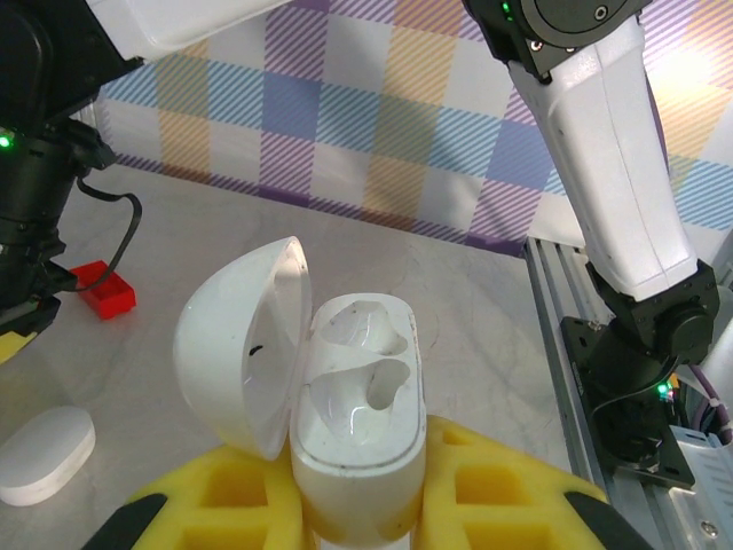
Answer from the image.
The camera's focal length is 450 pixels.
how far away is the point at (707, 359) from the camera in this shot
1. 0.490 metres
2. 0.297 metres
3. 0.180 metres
1. 0.490 metres
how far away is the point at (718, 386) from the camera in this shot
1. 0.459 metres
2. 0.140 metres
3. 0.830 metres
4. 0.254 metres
1. 0.459 metres
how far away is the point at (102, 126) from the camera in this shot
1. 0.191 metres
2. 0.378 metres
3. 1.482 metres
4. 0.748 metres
4. 0.748 metres
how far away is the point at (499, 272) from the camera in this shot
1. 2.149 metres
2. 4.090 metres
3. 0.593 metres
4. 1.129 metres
3. 0.593 metres
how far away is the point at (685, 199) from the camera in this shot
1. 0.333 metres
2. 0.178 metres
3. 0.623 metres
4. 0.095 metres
3. 0.623 metres
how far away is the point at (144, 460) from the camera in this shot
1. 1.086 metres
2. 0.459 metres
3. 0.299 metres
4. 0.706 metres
3. 0.299 metres
